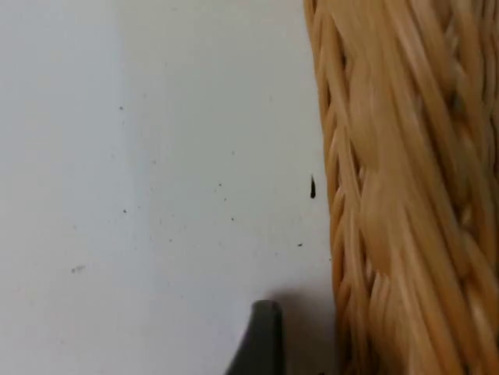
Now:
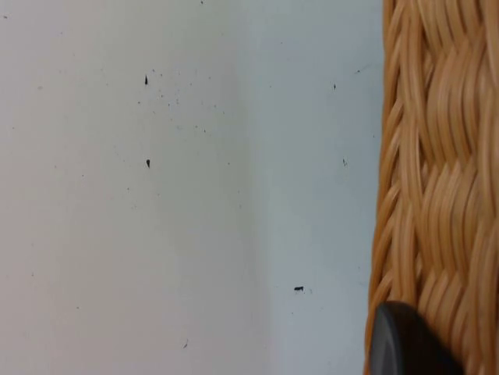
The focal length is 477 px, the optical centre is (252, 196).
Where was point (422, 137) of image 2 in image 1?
moved
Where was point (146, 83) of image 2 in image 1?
[310, 191]
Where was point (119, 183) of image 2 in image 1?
out of view
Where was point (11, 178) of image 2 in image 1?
out of view
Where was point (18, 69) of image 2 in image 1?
[16, 224]
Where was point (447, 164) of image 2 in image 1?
moved
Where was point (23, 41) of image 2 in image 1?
[24, 142]
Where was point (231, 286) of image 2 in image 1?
out of view
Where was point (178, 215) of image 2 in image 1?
out of view
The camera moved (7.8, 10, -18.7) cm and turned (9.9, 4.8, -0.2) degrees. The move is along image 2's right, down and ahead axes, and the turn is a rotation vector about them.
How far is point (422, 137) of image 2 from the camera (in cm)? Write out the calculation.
In image 1: it moved, so can't triangulate
Depth ≈ 11.9 cm
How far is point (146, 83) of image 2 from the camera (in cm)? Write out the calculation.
In image 1: (310, 191)
Lens distortion: small
With the camera's turn undone = (310, 191) rotated by (-9.9, -4.8, 0.2) degrees = (270, 274)
Parallax in y = 274 − 83 = 191 px
Pixels from centre = 274 − 196 = 78 px
Depth = (focal length × move down − pixels from centre × move ahead) ÷ parallax = (477 × 10 − 78 × (-18.7)) ÷ 191 = (4770 − (-1458.6)) ÷ 191 = 6228.6 ÷ 191 = 32.6 cm
